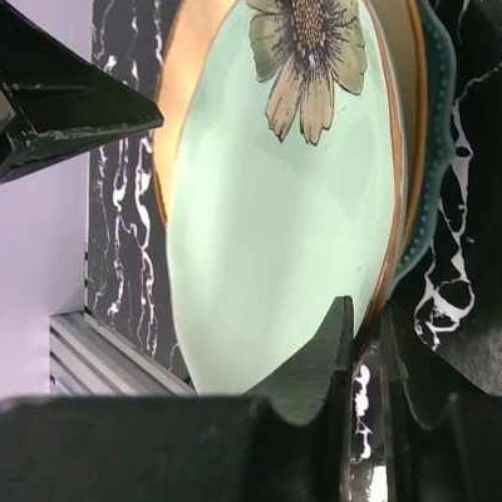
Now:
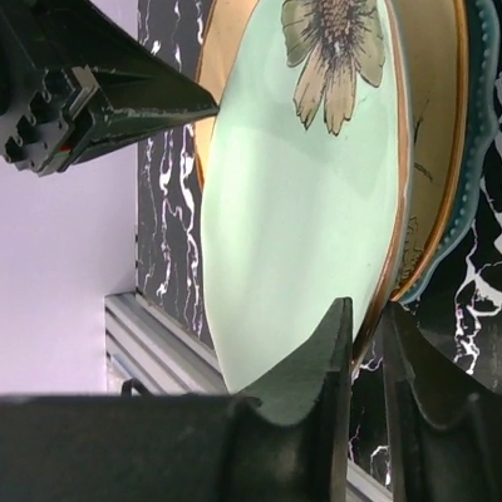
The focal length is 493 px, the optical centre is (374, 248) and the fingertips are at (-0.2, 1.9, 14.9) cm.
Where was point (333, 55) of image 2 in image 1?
[307, 68]
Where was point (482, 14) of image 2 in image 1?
[439, 46]
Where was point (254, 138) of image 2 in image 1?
[223, 153]
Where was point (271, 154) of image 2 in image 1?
[242, 168]
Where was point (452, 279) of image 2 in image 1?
[411, 296]
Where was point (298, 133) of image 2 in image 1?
[271, 146]
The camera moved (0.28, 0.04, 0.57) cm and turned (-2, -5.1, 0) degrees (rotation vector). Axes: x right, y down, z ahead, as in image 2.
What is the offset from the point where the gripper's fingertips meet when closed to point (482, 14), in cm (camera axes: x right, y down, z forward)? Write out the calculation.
Same point in image 1: (439, 46)
Lens distortion: small
Corrected for the turn = (439, 46) rotated by (2, 5.1, 0) degrees = (486, 22)
Disparity in y = 22 − 14 = 8 px, too small to triangulate
Estimated depth ≈ 17.2 cm
Right of the camera = (x − centre x) × depth / focal length = (482 − 374) × 17.2 / 493 = 3.8 cm
Down from the camera = (y − centre y) × depth / focal length = (14 − 248) × 17.2 / 493 = -8.2 cm
Offset = (right, down, depth) − fingertips = (3.8, -8.2, 17.2) − (-0.2, 1.9, 14.9) = (4.0, -10.1, 2.3) cm
Would closing now pinch that exact spot? no
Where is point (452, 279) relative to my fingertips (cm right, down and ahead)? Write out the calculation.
Same point in image 1: (411, 296)
Lens distortion: small
Corrected for the turn = (411, 296) rotated by (2, 5.1, 0) degrees = (455, 279)
Disparity in x = 455 − 452 = 3 px, too small to triangulate
Estimated depth ≈ 22.6 cm
Right of the camera = (x − centre x) × depth / focal length = (452 − 374) × 22.6 / 493 = 3.6 cm
Down from the camera = (y − centre y) × depth / focal length = (279 − 248) × 22.6 / 493 = 1.4 cm
Offset = (right, down, depth) − fingertips = (3.6, 1.4, 22.6) − (-0.2, 1.9, 14.9) = (3.8, -0.5, 7.7) cm
Would closing now pinch that exact spot? no
